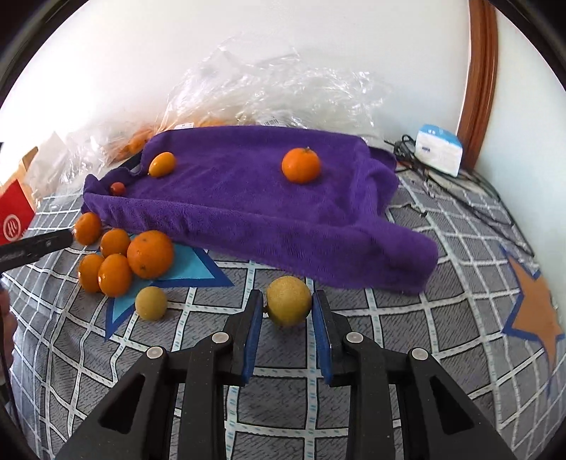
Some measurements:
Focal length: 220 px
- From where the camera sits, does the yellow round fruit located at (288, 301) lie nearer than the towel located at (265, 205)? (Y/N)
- Y
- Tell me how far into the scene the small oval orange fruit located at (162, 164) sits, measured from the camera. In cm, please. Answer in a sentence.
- The small oval orange fruit located at (162, 164) is at a depth of 24.2cm.
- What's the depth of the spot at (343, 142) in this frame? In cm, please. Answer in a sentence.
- From the viewpoint of this photo, the spot at (343, 142) is 26.8cm away.
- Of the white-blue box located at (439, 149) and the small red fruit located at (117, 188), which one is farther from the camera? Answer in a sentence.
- Between the small red fruit located at (117, 188) and the white-blue box located at (439, 149), the more distant from the lens is the white-blue box.
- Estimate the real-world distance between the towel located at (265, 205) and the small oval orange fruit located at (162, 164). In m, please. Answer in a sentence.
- Taking depth into account, the towel located at (265, 205) and the small oval orange fruit located at (162, 164) are 0.164m apart.
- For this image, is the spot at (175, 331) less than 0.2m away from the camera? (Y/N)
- Y
